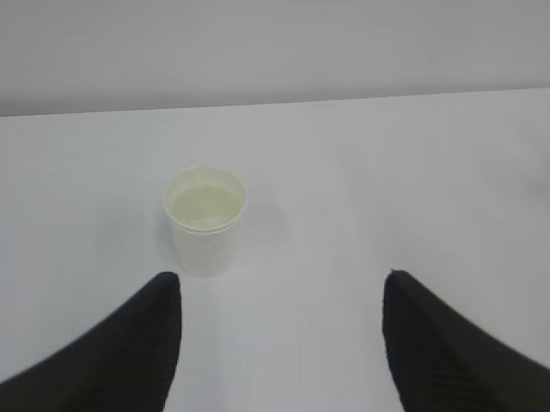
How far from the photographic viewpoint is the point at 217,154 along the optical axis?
513 mm

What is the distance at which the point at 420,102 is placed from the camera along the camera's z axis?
64.2cm

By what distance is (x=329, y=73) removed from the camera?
623 mm

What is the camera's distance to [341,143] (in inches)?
21.75

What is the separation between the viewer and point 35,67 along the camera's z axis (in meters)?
0.527

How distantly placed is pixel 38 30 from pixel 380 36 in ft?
1.419

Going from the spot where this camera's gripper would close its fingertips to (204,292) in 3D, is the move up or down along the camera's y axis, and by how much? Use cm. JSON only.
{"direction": "down", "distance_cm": 5.8}

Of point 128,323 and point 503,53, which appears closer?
point 128,323

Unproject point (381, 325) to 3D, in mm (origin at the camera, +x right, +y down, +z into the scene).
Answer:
(93, 118, 374)

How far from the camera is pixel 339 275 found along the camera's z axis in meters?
0.407

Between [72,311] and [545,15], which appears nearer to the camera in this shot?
[72,311]

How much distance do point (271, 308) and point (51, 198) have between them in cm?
25.5

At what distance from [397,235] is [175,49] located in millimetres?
357

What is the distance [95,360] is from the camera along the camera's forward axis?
0.249ft

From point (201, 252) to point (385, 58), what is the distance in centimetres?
43.0

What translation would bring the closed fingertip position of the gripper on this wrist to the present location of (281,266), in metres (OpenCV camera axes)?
(0.004, 0.040, 0.288)

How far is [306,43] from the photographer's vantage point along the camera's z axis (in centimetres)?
57.7

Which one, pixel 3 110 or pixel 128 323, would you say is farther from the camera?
pixel 3 110

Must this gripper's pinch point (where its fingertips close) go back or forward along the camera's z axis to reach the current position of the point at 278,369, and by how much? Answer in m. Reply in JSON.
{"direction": "forward", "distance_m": 0.219}

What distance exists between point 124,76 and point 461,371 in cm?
56.8

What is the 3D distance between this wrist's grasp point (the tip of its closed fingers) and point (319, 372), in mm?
249

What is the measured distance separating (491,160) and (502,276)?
0.190 m

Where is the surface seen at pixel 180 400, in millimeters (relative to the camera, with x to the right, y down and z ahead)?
(-70, 155, 316)

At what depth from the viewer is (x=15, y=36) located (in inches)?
19.41

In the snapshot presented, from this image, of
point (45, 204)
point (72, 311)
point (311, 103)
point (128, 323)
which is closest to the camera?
point (128, 323)

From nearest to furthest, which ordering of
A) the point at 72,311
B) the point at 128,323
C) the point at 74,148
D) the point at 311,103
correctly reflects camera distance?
the point at 128,323 → the point at 72,311 → the point at 74,148 → the point at 311,103

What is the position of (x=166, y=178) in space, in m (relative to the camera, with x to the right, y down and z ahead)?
(-0.122, -0.015, 0.476)
